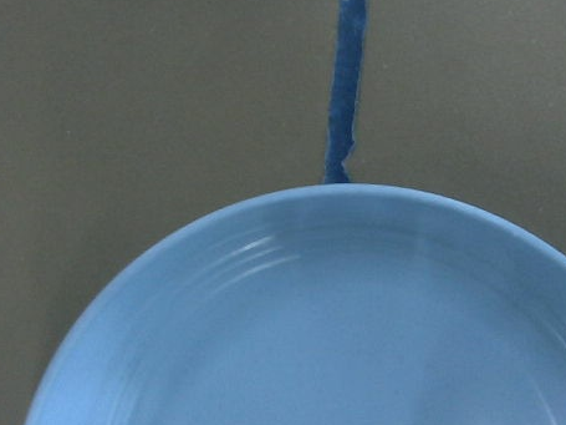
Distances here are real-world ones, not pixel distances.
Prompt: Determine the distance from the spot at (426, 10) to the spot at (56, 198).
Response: 14cm

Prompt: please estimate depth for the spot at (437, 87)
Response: 19cm

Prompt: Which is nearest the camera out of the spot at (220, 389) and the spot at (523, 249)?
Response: the spot at (523, 249)

